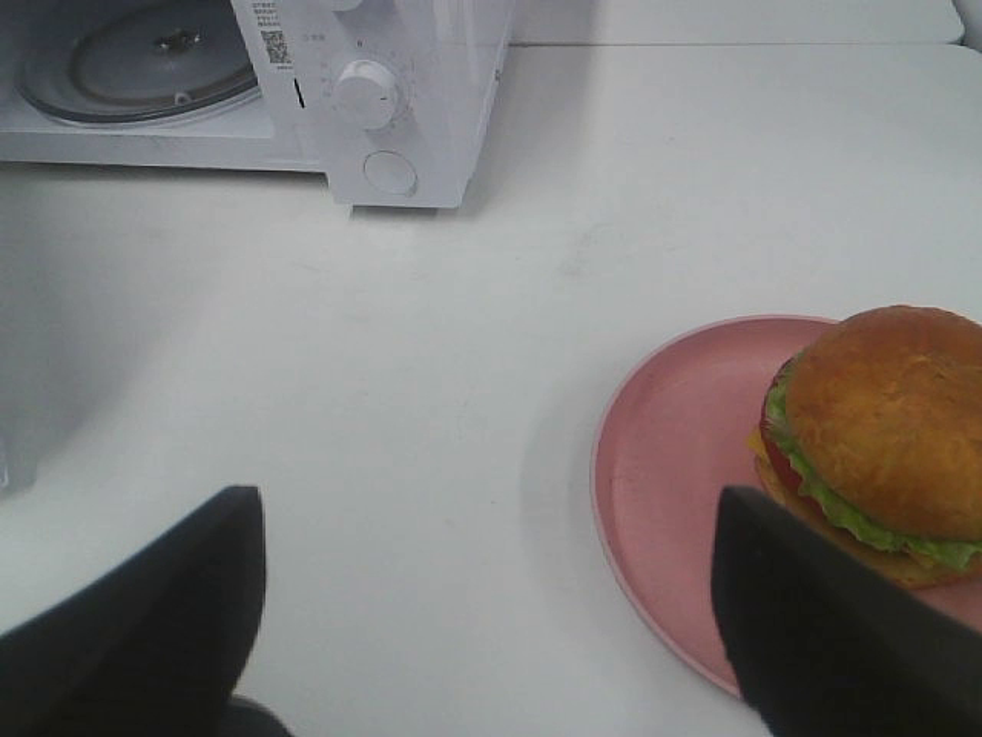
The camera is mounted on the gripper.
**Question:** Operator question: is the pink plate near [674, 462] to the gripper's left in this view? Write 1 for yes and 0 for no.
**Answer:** 0

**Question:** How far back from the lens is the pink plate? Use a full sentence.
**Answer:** The camera's distance to the pink plate comes out to 38.6 cm.

